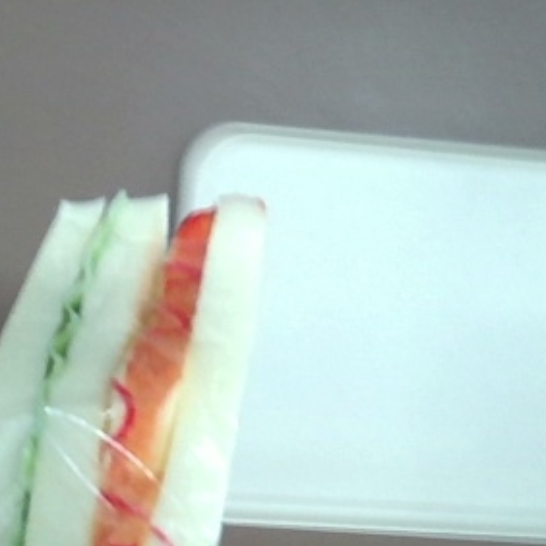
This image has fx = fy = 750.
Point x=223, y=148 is 0.0 cm above the table.
